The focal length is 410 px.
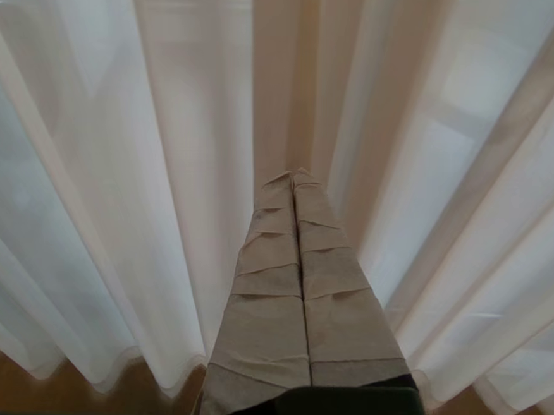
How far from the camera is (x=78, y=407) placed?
3.442 feet

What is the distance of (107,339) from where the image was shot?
3.236ft

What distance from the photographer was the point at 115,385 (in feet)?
3.546

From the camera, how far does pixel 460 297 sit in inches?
31.95

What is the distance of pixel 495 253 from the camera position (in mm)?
703

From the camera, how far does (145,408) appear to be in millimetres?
1059

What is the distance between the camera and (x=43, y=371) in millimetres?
1077

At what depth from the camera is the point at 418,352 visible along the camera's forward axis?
39.76 inches

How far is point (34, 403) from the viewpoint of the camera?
3.441 feet
